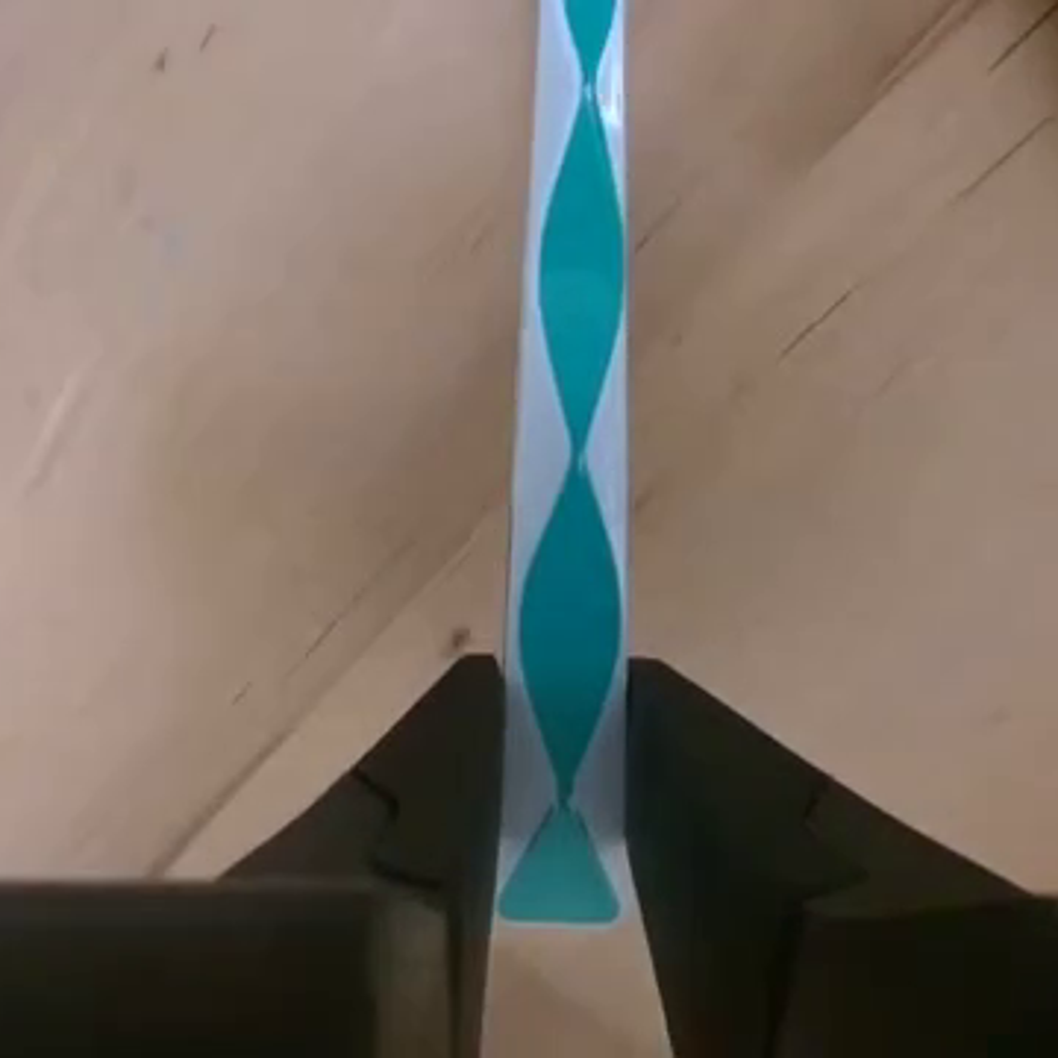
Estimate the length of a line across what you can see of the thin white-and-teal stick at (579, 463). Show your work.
Actual span ≈ 1.1 cm
Edges: (515, 461), (626, 465)
Span in the image = √((626 - 515)² + (465 - 461)²) = 111 px
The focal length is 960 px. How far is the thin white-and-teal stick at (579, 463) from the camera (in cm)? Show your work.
Depth = focal length × actual span / span in the image = 960 × 1.1 / 111 = 9.5 cm
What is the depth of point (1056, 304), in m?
0.119
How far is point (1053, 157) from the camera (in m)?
0.115
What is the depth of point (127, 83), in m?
0.114
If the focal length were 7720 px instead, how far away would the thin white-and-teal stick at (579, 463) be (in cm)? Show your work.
Depth = focal length × actual span / span in the image = 7720 × 1.1 / 111 = 76.5 cm
